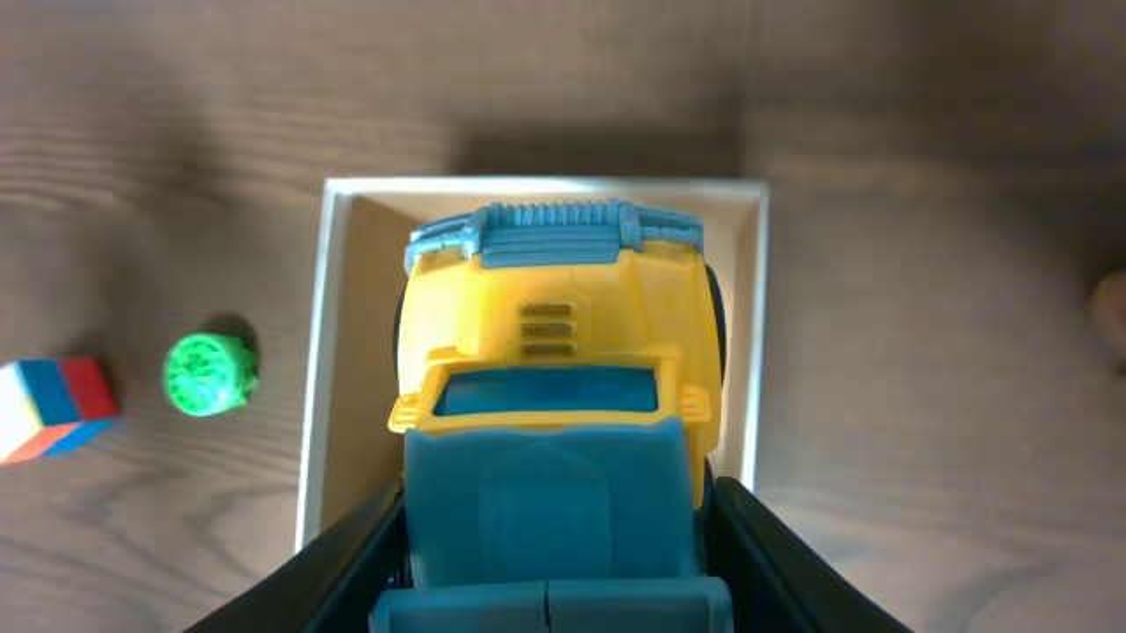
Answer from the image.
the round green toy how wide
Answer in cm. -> roughly 5.4 centimeters
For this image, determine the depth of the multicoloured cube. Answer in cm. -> roughly 36.9 centimeters
